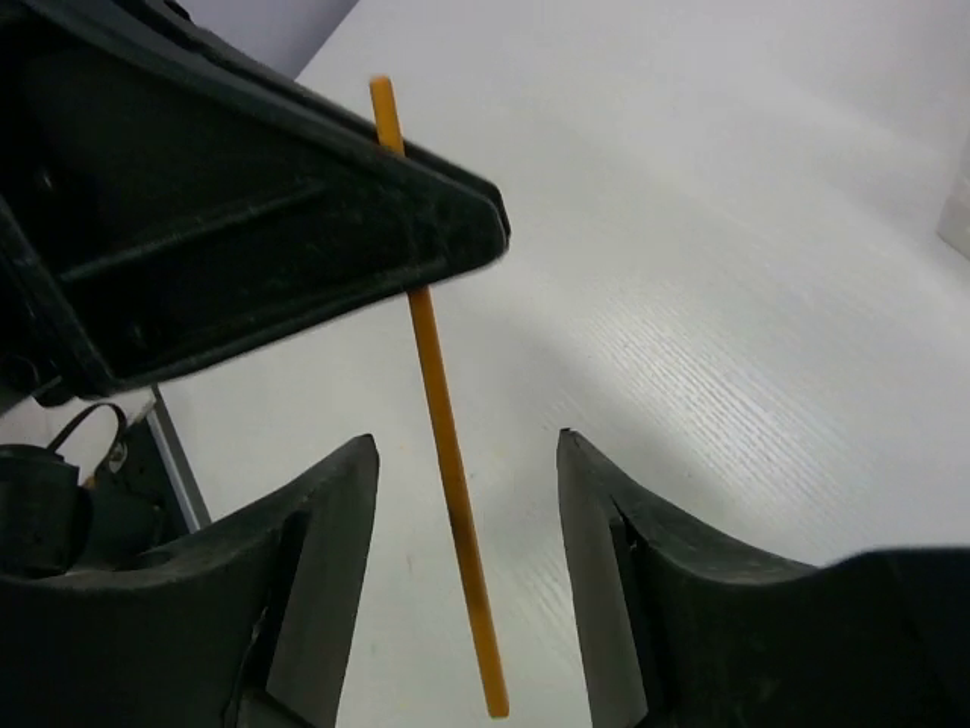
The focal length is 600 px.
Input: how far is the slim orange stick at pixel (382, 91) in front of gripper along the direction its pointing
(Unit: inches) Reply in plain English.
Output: Along the tool axis, the slim orange stick at pixel (382, 91) sits beyond the tool tip by 1.5 inches.
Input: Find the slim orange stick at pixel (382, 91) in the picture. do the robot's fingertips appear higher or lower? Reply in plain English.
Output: The robot's fingertips are lower in the picture.
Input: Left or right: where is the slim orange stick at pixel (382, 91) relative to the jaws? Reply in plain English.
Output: Compared with the jaws, the slim orange stick at pixel (382, 91) is off to the left.
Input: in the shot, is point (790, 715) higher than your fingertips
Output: No.
